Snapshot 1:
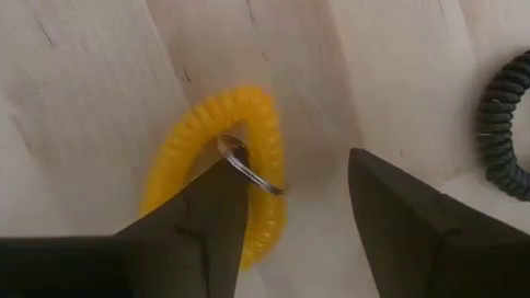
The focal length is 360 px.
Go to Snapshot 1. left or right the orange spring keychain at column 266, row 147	left
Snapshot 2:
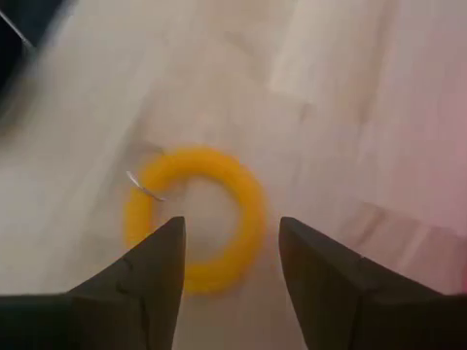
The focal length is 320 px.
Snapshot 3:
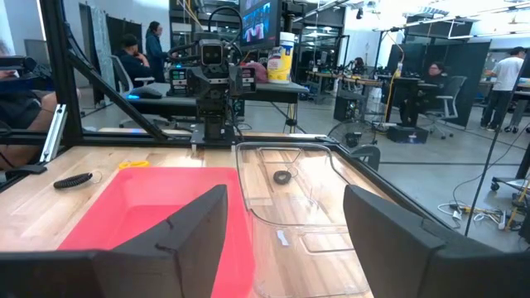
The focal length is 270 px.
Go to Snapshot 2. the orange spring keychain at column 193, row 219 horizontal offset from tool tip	1.5cm to the left
